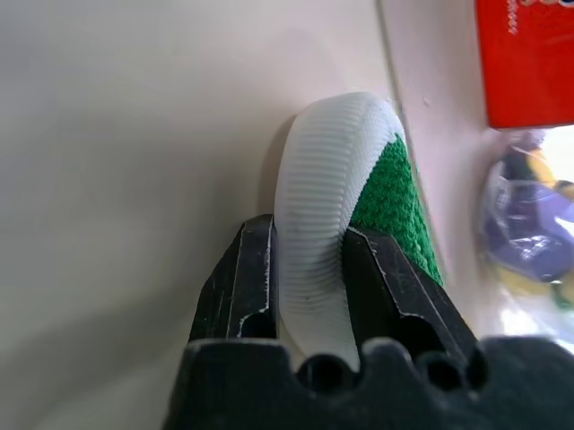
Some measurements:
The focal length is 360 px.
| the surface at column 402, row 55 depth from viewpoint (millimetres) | 163 |
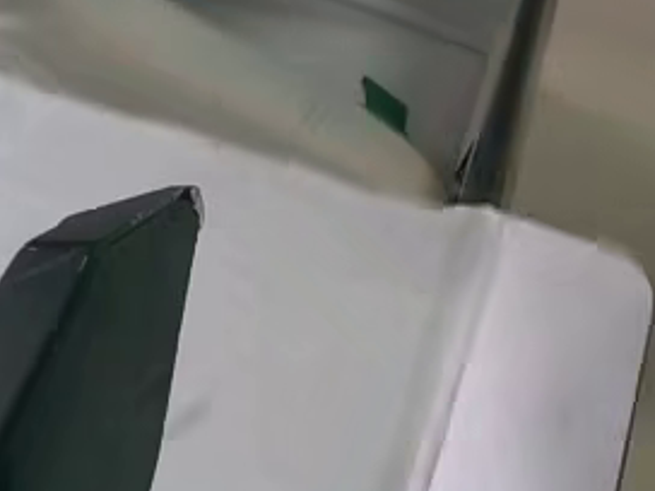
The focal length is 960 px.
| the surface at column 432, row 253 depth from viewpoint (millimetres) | 119 |
